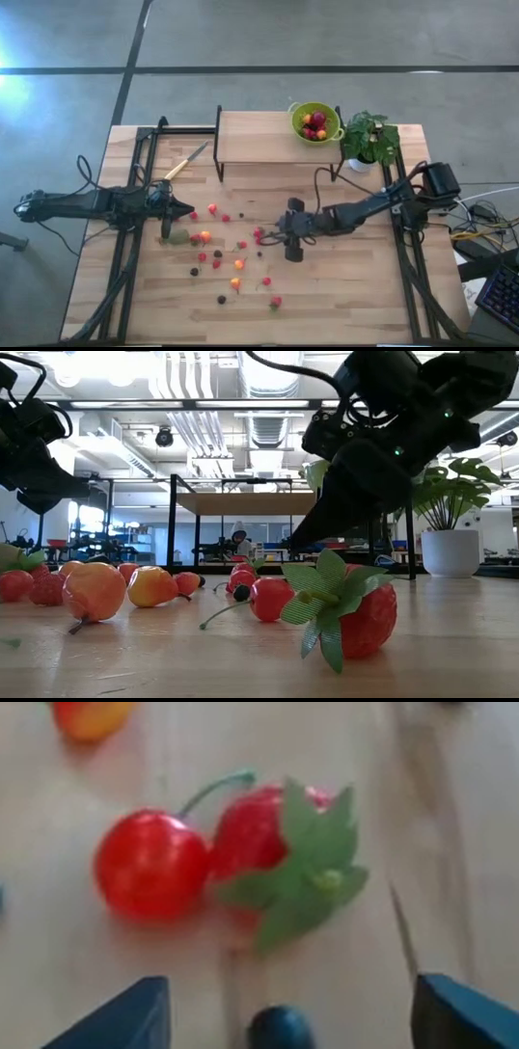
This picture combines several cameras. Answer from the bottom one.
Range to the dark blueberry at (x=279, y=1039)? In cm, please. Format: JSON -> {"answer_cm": 14.3}
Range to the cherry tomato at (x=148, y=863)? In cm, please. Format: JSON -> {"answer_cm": 15.2}
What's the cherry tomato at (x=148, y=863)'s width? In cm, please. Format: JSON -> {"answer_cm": 2.5}
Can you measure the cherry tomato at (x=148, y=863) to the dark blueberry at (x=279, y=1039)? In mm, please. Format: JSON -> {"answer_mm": 47}
